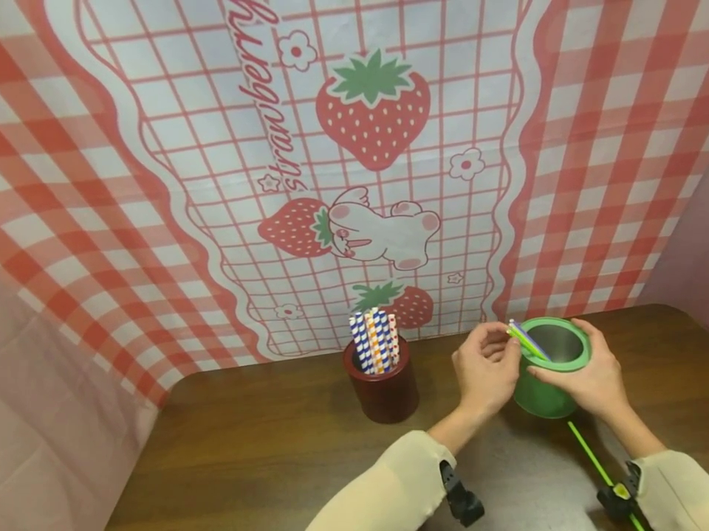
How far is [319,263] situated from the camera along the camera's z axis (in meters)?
0.556

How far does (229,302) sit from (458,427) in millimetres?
411

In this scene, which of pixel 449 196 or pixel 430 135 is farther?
pixel 449 196

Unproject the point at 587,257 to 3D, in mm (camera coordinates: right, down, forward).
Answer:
(392, -14, 580)

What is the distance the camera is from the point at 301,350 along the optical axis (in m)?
0.721

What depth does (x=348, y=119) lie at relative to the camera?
0.396 meters

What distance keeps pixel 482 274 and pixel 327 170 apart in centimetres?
31.7

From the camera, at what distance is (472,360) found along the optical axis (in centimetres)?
42.1

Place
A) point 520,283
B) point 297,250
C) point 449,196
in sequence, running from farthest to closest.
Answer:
point 520,283 → point 297,250 → point 449,196

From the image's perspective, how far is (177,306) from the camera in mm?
617

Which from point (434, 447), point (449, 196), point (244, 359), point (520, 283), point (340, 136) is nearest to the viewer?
point (434, 447)

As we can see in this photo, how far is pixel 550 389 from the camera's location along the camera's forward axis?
20.21 inches

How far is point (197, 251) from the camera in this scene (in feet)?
1.757

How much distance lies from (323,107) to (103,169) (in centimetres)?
28.4

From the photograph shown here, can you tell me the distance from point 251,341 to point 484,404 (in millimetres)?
453

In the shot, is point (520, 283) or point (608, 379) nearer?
point (608, 379)

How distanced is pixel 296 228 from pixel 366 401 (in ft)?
1.035

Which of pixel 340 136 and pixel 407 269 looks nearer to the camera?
pixel 340 136

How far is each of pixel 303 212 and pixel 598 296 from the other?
567mm

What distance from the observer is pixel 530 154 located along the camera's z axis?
1.453ft

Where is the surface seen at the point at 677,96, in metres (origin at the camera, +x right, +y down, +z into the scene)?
(0.396, -0.230, 0.414)

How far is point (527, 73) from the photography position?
0.376 meters

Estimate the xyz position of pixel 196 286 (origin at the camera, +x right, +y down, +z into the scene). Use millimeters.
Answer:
(-248, 36, 582)
